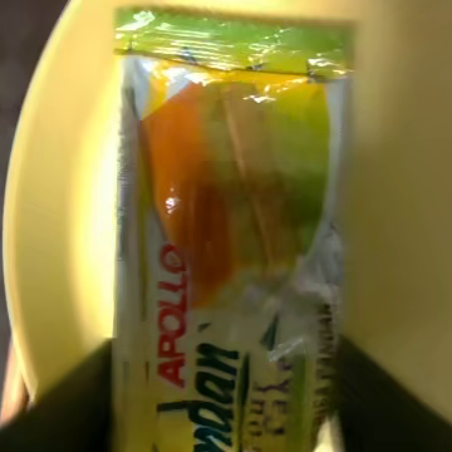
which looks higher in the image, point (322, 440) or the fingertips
The fingertips are higher in the image.
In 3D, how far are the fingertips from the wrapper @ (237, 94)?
Close to 62 millimeters.
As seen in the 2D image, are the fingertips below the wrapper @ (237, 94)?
Yes.
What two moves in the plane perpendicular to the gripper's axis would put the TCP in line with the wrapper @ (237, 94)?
Move the gripper 4 millimeters to the right and 62 millimeters up.
